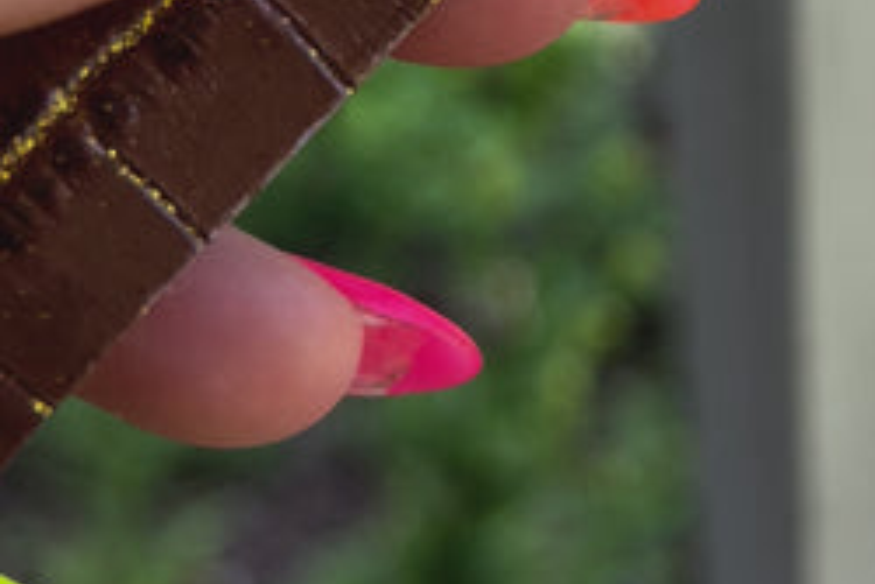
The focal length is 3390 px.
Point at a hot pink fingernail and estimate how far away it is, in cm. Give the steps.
Location: (400, 340)
Edges: (302, 257), (456, 386)
Apparent span = √((456 - 302)² + (386 - 257)²) = 201 px
Real span ≈ 1.4 cm
Depth = focal length × real span / apparent span = 3390 × 1.4 / 201 = 23.6 cm
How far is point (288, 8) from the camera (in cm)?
20.3
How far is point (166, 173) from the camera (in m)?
0.202
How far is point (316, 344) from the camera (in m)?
0.238
